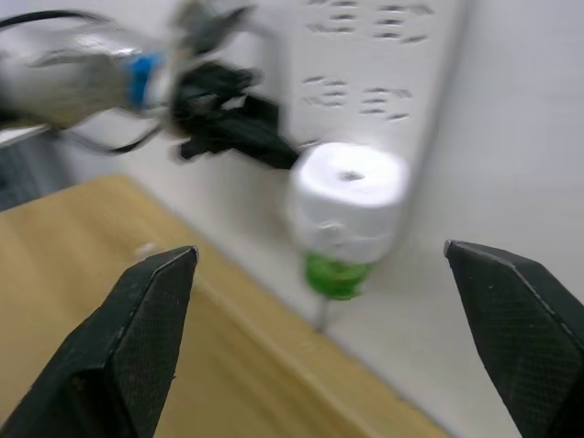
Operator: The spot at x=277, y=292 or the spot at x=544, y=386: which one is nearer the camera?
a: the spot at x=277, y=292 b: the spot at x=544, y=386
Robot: b
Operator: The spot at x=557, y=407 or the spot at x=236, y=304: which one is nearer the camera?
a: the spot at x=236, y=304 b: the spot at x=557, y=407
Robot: b
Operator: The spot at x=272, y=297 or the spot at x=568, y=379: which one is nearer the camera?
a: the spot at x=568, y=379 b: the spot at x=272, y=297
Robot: a
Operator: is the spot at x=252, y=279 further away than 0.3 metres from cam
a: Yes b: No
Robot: a
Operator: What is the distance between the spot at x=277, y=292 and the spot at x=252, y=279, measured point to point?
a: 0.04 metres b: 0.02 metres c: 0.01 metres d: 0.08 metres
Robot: a
